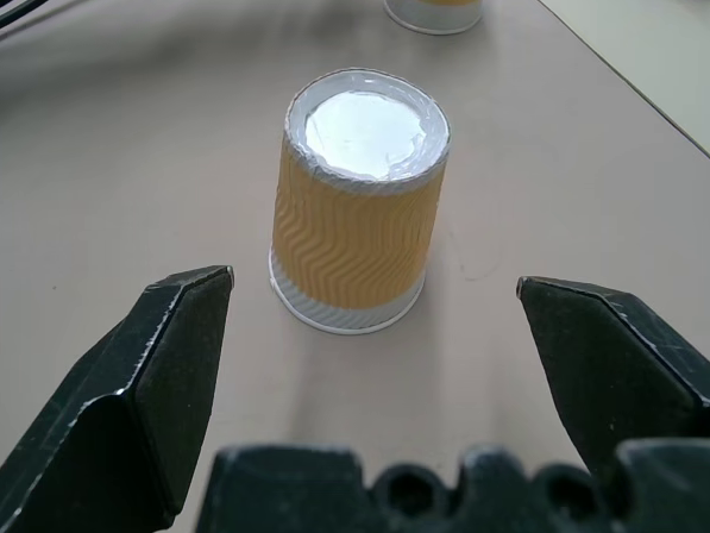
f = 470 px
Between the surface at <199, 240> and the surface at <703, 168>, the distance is two hundred sixty-seven millimetres.
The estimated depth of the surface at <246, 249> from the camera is two hundred millimetres.
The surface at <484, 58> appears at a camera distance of two hundred ninety-three millimetres.
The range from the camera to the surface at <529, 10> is three hundred thirty-one millimetres.
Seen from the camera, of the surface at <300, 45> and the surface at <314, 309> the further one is the surface at <300, 45>.
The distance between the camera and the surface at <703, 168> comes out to two hundred fifty-seven millimetres.
